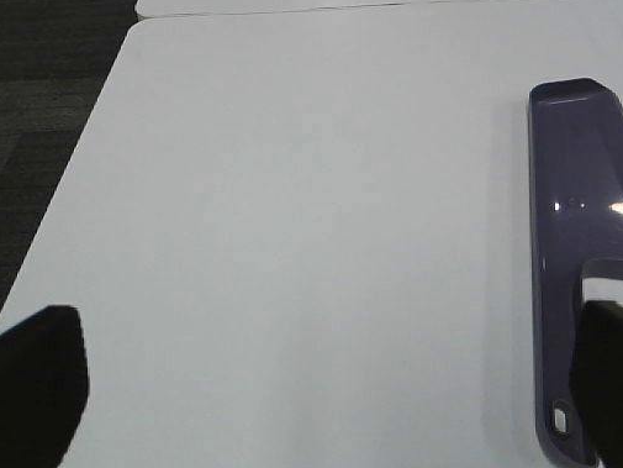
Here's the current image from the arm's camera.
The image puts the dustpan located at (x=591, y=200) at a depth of 46cm.
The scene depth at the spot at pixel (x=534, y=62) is 57cm.
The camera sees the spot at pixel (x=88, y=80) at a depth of 183cm.
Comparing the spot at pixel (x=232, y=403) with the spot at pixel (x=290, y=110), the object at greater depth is the spot at pixel (x=290, y=110).
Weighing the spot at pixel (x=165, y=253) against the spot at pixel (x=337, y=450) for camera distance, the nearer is the spot at pixel (x=337, y=450).
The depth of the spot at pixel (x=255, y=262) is 46cm.
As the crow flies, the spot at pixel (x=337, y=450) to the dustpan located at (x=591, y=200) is 27cm.
